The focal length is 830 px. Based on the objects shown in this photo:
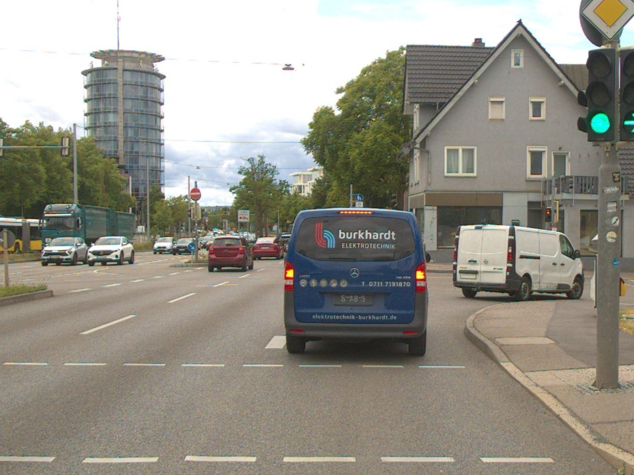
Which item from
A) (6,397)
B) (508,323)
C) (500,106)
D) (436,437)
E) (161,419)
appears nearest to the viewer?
(436,437)

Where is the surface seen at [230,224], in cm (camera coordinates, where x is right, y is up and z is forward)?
(-764, 114, 7403)

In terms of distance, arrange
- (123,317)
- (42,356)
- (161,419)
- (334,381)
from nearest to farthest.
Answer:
(161,419)
(334,381)
(42,356)
(123,317)

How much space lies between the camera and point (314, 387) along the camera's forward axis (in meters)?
8.69

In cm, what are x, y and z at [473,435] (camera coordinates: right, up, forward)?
(126, -151, 658)

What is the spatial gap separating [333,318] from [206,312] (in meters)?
7.52

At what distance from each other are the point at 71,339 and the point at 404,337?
213 inches

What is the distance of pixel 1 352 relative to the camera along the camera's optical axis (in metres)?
11.3

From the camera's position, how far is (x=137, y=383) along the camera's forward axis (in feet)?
29.5

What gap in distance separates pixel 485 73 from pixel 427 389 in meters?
36.7

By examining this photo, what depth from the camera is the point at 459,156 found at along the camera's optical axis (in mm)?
43231

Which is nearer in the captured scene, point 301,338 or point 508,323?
point 301,338

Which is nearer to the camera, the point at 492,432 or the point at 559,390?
the point at 492,432

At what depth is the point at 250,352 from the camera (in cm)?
1132

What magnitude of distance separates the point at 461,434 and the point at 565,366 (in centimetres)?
336

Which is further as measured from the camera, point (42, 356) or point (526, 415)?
point (42, 356)

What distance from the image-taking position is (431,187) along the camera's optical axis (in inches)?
1706

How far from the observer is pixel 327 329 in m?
9.89

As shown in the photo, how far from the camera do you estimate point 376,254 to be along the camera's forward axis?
9986 mm

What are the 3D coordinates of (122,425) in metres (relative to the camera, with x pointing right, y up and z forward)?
(-1.60, -1.47, 6.96)

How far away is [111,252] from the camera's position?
47.9 m

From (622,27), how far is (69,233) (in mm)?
56377

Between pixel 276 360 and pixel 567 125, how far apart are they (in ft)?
118
